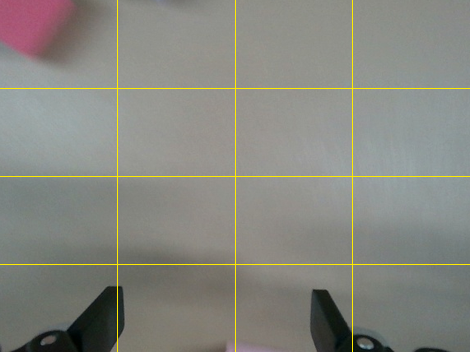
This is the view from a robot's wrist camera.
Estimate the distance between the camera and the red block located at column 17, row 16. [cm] 22.4 centimetres
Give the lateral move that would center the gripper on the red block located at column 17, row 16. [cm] 14.6 centimetres to the left
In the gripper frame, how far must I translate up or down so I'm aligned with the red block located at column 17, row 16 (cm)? 17.5 centimetres up
